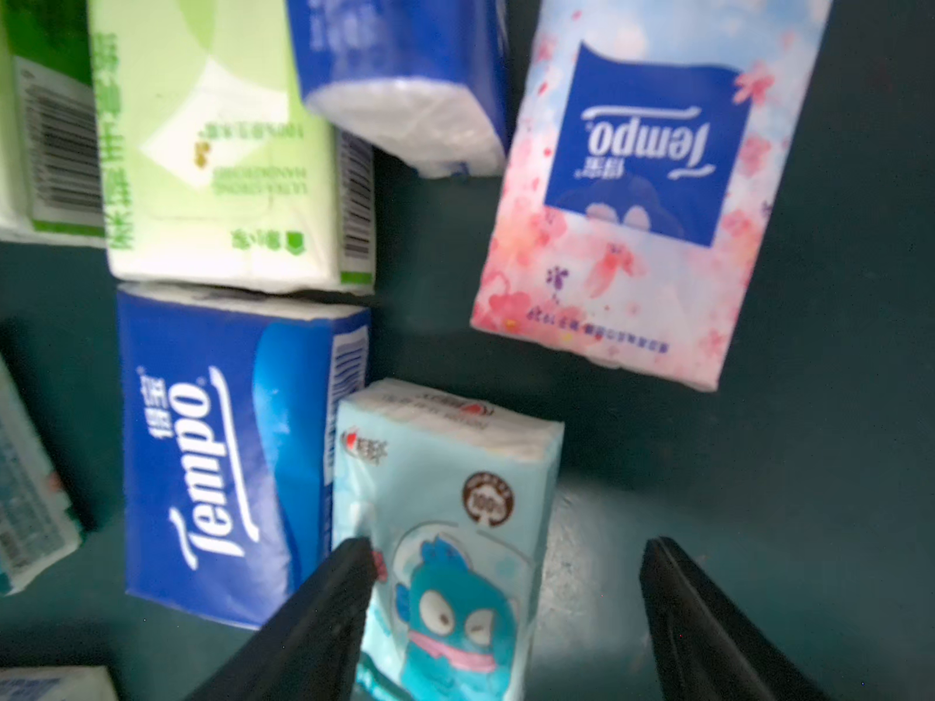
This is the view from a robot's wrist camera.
The box located at (242,368), left of the hand or right of it? Left
In 3D, how far are the fingertips from the light blue cartoon packet located at (445,465)? A rough figure will do. 3 centimetres
The box located at (242,368): does the gripper go up or down in its camera picture to point straight at it? Up
depth of the box located at (242,368)
A rough figure will do. 9 centimetres
